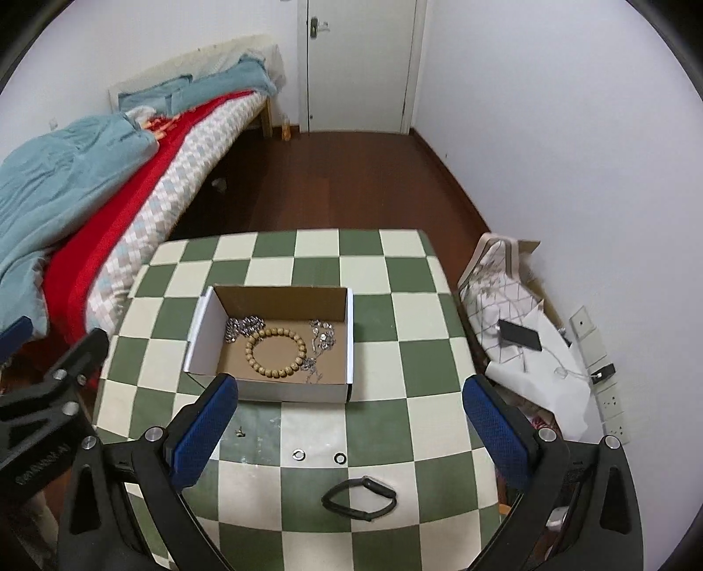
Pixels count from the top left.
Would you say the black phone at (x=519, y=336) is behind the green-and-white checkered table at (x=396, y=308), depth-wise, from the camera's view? Yes
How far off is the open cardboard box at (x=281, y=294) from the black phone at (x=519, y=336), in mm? 632 millimetres
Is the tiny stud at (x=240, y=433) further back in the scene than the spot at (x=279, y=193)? No
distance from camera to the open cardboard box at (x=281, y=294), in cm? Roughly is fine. 32 centimetres
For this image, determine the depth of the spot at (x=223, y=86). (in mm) 1203 millimetres
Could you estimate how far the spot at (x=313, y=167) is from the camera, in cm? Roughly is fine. 151 centimetres
